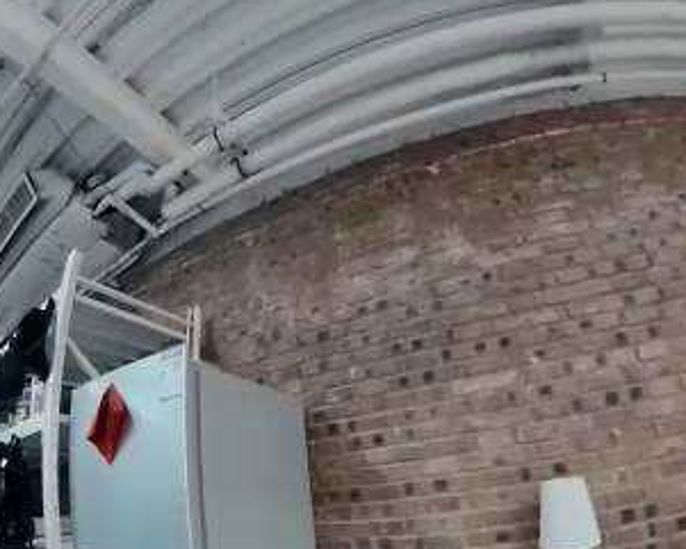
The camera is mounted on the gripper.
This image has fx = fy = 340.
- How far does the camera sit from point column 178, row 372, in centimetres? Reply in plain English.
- From where the picture was taken, point column 178, row 372 is about 67.5 centimetres away.
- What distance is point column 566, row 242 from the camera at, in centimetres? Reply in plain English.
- Along the camera's viewing axis, point column 566, row 242 is 111.9 centimetres out.
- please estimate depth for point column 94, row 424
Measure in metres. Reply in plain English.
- Looking through the camera, point column 94, row 424 is about 0.680 metres away.
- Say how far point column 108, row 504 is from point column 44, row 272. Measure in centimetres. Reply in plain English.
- The straight-line distance between point column 108, row 504 and point column 44, row 272 is 193.1 centimetres.
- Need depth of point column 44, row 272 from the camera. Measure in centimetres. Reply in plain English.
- The camera sees point column 44, row 272 at a depth of 187.8 centimetres.
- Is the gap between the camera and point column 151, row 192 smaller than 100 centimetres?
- no
